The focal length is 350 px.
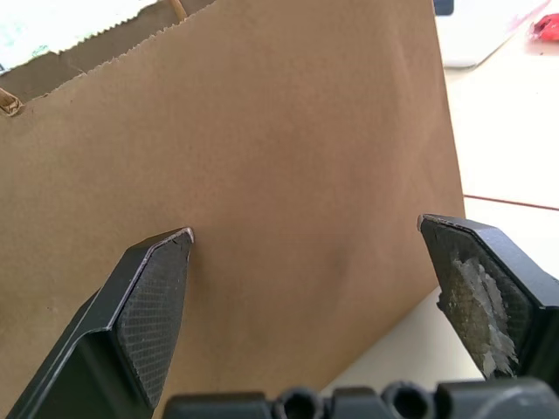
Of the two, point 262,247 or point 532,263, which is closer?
point 532,263

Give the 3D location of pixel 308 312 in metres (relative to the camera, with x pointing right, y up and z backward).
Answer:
(0.012, -0.037, -0.123)

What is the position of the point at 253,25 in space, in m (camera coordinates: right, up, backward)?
(-0.006, 0.047, -0.086)

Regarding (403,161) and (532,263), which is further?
(403,161)

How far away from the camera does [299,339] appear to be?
12.7 cm

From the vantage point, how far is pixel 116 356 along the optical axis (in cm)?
6.1

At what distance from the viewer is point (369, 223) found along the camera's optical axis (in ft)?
0.396

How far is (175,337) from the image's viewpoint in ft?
0.274

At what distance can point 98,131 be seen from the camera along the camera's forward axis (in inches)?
3.47

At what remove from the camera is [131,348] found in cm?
6.4

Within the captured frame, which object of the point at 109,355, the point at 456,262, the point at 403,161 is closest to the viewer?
the point at 109,355

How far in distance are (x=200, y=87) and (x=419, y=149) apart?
0.080 metres

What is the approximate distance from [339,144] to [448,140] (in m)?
0.054

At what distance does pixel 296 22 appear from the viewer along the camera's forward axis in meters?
0.089

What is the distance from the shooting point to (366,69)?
0.104 meters

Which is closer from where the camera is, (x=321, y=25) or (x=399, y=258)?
(x=321, y=25)

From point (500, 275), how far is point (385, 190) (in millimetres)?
57

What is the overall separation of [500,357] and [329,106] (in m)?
0.076

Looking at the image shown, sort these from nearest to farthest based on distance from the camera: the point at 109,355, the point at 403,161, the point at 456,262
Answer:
1. the point at 109,355
2. the point at 456,262
3. the point at 403,161

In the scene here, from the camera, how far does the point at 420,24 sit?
4.41 inches

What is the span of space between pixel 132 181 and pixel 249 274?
45 mm

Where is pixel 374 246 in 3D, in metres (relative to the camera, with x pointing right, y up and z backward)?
(0.036, -0.013, -0.125)

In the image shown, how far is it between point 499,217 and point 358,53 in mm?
135
